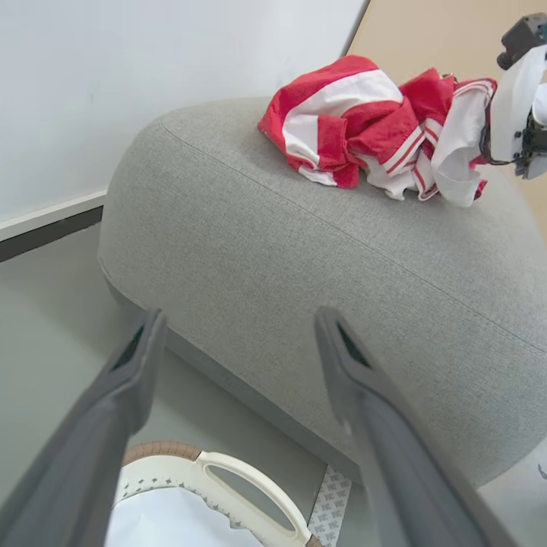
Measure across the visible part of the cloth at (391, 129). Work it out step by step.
Real span: about 19.7 cm
Opposite edges: (267, 109), (479, 144)
Apparent span = sqrt((479 - 267)^2 + (144 - 109)^2) = 215 px
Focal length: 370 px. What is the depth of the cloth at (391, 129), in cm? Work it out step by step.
Depth = focal length * real span / apparent span = 370 * 19.7 / 215 = 33.9 cm
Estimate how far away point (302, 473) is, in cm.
51.2
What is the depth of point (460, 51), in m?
1.303
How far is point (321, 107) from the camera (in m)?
0.360
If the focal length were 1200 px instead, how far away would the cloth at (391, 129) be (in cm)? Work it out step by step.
Depth = focal length * real span / apparent span = 1200 * 19.7 / 215 = 110.0 cm
